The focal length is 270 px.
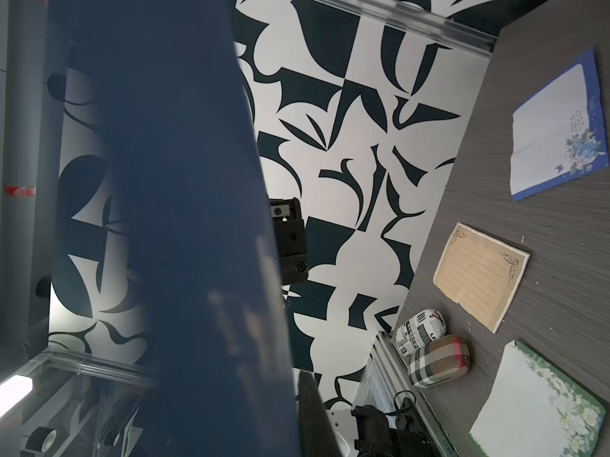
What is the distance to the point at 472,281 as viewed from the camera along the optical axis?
1.605ft

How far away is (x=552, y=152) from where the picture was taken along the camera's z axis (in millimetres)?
396

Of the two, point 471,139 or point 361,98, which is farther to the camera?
point 361,98

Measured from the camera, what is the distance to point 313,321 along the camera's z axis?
77.4cm

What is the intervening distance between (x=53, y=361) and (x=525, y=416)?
3.400 ft

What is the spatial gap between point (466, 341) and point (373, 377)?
1.121 feet

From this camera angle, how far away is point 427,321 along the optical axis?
53.5 centimetres

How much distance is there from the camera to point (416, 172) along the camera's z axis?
701mm

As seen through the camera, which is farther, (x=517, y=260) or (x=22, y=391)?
(x=22, y=391)

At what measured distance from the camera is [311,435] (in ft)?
0.21

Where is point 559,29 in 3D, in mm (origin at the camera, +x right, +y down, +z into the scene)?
(393, -287, 433)

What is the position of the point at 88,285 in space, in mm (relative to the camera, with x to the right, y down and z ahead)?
(-577, 141, 700)

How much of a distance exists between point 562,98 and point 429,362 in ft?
1.43

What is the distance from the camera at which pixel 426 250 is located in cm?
64.9

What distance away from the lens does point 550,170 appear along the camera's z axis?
393 mm

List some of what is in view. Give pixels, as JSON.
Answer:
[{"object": "dark blue envelope", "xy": [184, 196]}]

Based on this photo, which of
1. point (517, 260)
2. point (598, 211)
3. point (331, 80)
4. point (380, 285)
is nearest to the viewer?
point (598, 211)

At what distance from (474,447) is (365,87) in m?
0.68
